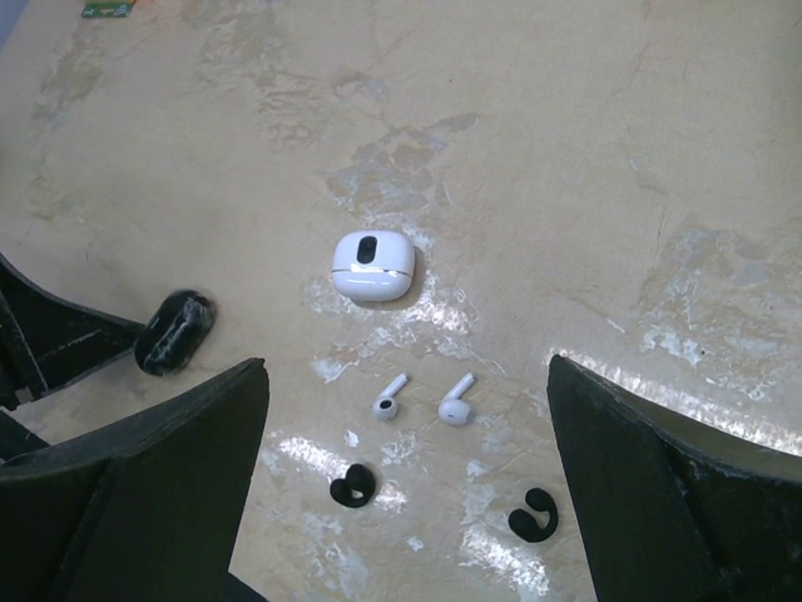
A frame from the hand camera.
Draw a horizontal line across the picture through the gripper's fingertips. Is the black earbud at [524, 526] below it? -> Yes.
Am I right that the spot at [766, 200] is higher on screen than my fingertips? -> Yes.
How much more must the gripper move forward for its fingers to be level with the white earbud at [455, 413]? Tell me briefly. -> About 5.0 cm along the axis.
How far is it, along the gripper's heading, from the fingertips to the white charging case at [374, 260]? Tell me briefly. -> 13.4 cm from the fingertips.
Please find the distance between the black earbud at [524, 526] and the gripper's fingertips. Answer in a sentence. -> I'd put it at 15.4 cm.
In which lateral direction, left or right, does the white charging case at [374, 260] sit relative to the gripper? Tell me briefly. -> left
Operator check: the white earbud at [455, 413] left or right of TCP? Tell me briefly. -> Right.
